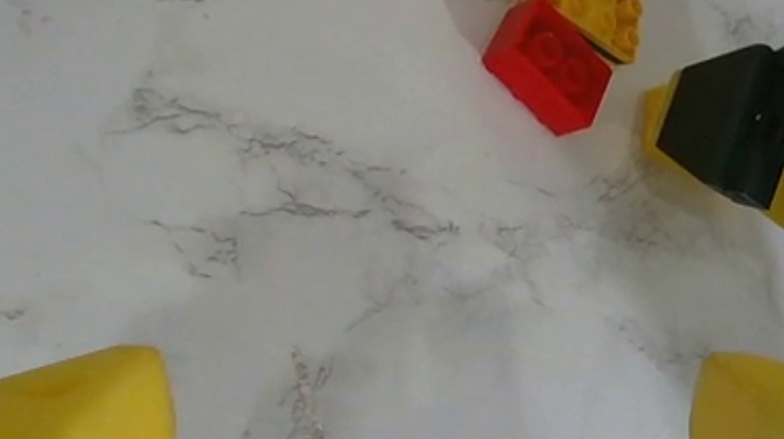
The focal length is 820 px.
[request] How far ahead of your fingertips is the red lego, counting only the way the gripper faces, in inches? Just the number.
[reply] 8.9
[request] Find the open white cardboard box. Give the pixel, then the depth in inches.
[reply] Can't see any open white cardboard box.
